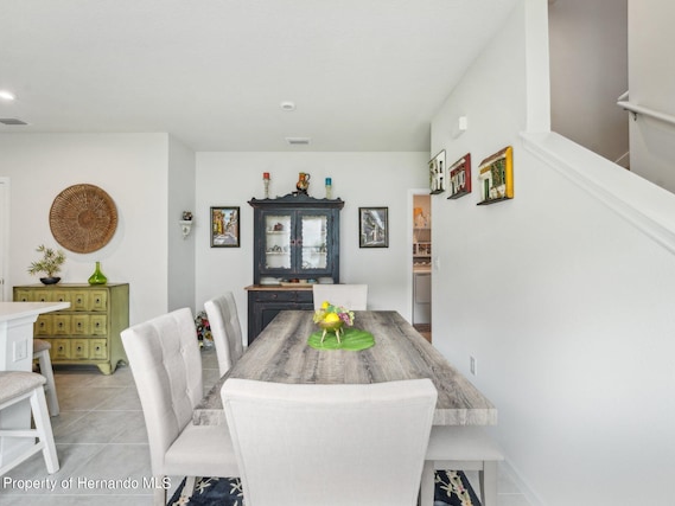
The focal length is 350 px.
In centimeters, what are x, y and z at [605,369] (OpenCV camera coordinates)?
(93, 41, 122)

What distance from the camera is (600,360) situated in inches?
48.9

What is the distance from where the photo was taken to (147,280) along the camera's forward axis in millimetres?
3757

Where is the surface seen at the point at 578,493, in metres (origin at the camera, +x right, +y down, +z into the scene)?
(0.94, 0.94, 1.36)

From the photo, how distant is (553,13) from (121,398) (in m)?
4.42

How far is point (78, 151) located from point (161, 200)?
3.47 feet

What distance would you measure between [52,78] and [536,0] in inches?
127

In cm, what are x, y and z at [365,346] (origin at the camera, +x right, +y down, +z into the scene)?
(13, 44, 163)

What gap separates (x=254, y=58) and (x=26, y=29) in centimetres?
128

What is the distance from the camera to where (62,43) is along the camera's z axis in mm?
2116

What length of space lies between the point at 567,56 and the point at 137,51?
293 centimetres

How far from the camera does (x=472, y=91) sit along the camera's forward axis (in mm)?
2419

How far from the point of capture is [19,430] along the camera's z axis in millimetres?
1801

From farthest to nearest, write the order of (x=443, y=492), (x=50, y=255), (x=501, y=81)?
1. (x=50, y=255)
2. (x=501, y=81)
3. (x=443, y=492)

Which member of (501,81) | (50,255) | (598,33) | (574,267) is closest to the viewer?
(574,267)

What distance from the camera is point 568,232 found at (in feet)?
4.64

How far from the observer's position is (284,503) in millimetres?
823

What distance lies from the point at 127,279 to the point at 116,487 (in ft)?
8.21

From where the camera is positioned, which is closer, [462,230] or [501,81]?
[501,81]

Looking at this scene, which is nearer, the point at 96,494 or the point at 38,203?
the point at 96,494

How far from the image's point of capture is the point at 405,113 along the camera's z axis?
3.26 meters

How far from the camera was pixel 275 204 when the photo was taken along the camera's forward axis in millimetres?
4150
